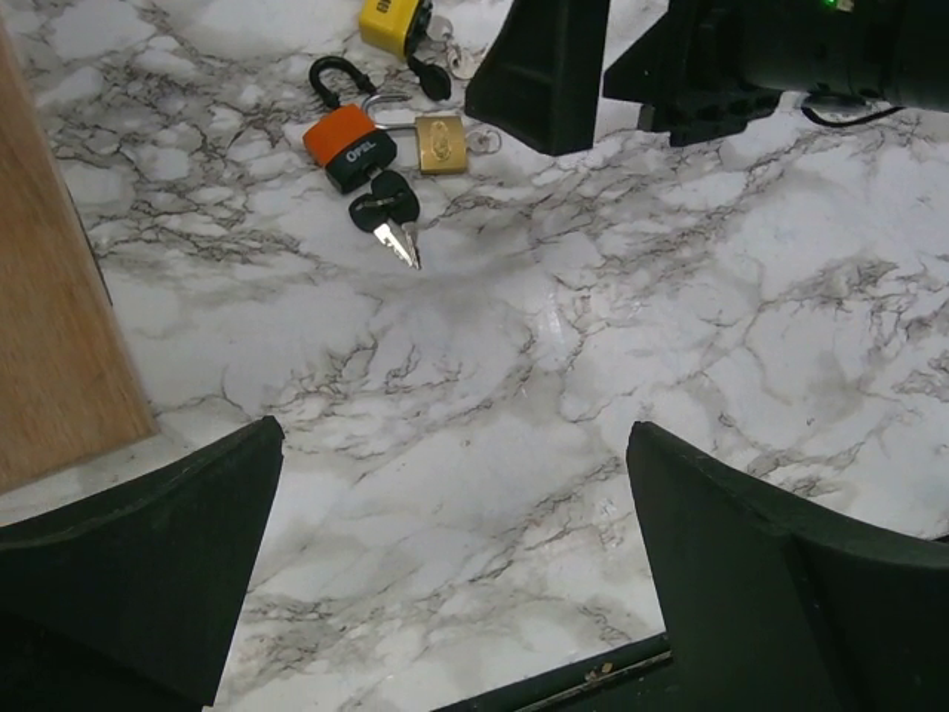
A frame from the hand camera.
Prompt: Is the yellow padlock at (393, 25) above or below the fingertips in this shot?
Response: The yellow padlock at (393, 25) appears above the fingertips in the shot.

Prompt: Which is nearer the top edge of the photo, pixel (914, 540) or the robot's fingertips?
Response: The robot's fingertips are closer to the top edge than pixel (914, 540).

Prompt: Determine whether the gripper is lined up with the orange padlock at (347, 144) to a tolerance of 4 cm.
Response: No

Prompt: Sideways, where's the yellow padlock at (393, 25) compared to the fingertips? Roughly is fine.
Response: It's 5 cm to the left.

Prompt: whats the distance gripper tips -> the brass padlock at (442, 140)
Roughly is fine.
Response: Around 29 cm, I'd say.

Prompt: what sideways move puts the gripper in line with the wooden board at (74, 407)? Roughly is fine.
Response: Probably 22 cm to the left.

